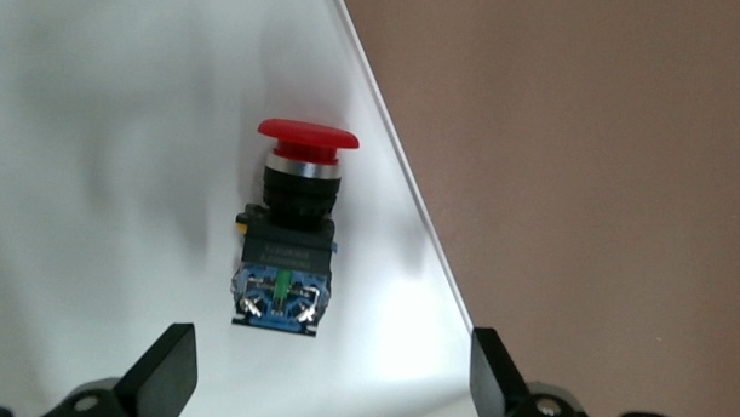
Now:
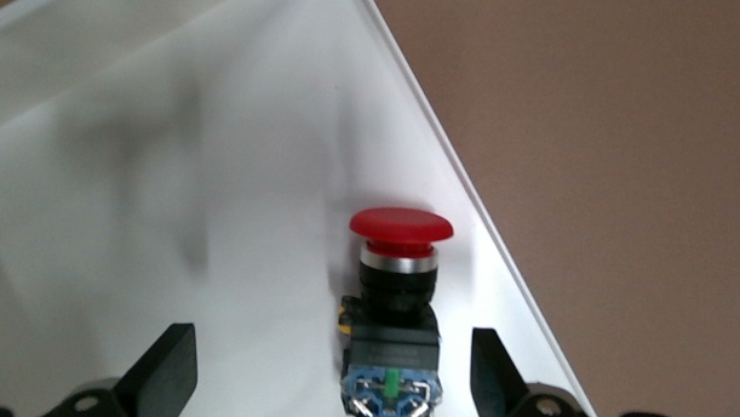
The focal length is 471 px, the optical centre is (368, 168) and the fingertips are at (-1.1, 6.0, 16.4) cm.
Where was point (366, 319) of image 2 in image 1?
[264, 221]
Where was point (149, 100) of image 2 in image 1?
out of view
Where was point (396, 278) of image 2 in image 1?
[298, 181]
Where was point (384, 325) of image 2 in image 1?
[280, 227]
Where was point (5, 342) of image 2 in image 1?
out of view
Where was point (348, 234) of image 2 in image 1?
[256, 138]
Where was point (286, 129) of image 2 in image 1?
[207, 31]
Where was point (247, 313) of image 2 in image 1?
[152, 210]
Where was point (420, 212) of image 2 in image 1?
[333, 127]
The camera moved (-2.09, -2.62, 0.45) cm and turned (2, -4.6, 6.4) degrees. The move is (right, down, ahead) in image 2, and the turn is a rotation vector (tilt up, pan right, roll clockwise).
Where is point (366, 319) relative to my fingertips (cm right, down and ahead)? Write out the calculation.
In image 1: (264, 221)
Lens distortion: small
Without the rotation = (264, 221) rotated by (-2, 4.6, -6.4) degrees = (310, 246)
Disparity in y = 246 - 319 = -73 px
Pixels from centre = 246 - 168 = 78 px
Depth = (focal length * move down - pixels from centre * move ahead) / disparity = (471 * (-2.62) - 78 * 0.45) / (-73) = (-1234.02 - 35.1) / (-73) = -1269.12 / (-73) = 17.4 cm
Right of the camera = (x - centre x) * depth / focal length = (366 - 368) * 17.4 / 471 = -0.1 cm
Down from the camera = (y - centre y) * depth / focal length = (319 - 168) * 17.4 / 471 = 5.6 cm
From the fingertips = (right, down, depth) - fingertips = (-0.1, 5.6, 17.4) - (-1.1, 6.0, 16.4) = (1.0, -0.4, 1.0) cm
Between the fingers? maybe
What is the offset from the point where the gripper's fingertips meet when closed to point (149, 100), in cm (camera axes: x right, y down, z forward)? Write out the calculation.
In image 1: out of view, so can't triangulate
Estimated depth ≈ 19.3 cm
Right of the camera = (x - centre x) * depth / focal length = (149 - 368) * 19.3 / 471 = -9.0 cm
Down from the camera = (y - centre y) * depth / focal length = (100 - 168) * 19.3 / 471 = -2.8 cm
From the fingertips = (right, down, depth) - fingertips = (-9.0, -2.8, 19.3) - (-1.1, 6.0, 16.4) = (-7.9, -8.8, 2.9) cm
Between the fingers? no
